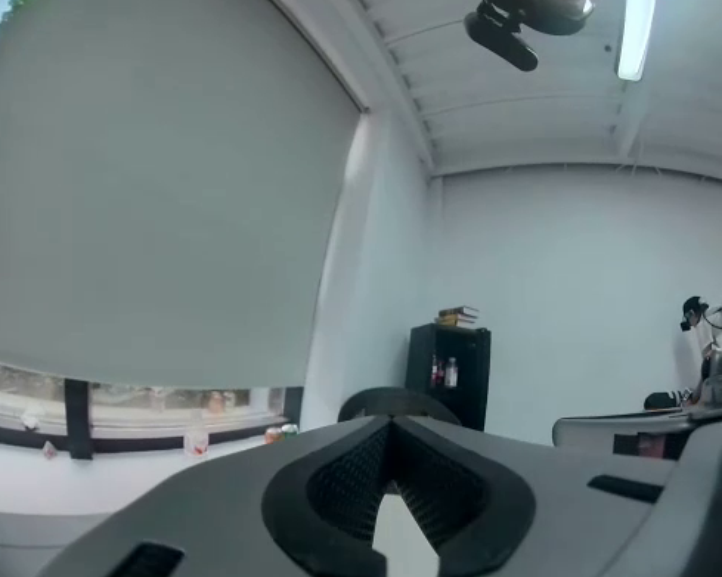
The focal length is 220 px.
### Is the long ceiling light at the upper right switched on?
Yes, the ceiling light is switched on.

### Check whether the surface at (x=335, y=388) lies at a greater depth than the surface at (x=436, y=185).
No

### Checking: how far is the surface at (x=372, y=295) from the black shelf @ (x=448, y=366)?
Approx. 2.2 feet

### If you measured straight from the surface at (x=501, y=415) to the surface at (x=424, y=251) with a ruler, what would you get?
Approx. 5.3 feet

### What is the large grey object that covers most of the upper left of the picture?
It is a window blind that has been pulled most of the way down.

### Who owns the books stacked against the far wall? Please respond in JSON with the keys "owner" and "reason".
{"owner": null, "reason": "The photo does not show who owns the books."}

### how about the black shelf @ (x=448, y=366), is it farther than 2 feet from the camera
Yes

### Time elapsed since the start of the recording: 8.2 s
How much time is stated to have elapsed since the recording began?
8.2 s

